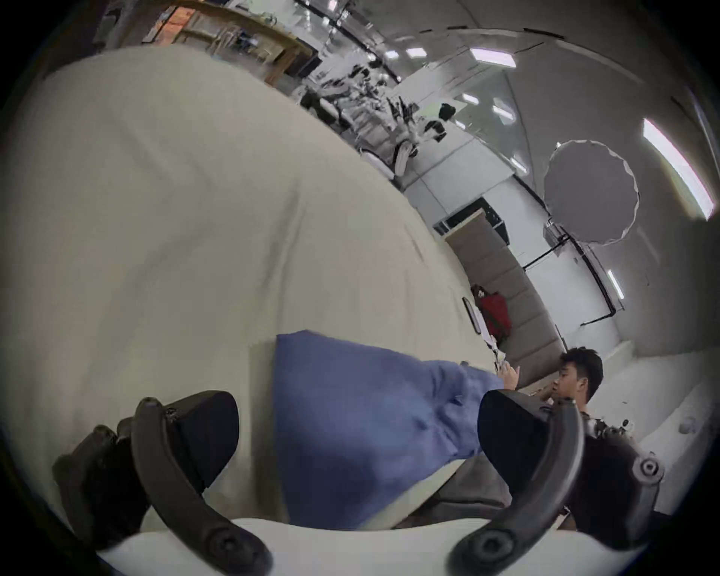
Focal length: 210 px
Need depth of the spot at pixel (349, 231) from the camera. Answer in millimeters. 329 millimeters
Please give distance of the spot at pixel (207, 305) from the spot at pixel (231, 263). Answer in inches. 1.7 inches
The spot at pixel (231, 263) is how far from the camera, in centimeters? 14.4 centimeters
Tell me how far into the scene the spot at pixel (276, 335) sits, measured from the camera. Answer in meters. 0.141 meters
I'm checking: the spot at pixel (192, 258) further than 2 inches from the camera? Yes
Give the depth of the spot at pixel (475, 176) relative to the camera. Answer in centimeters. 253.8 centimeters
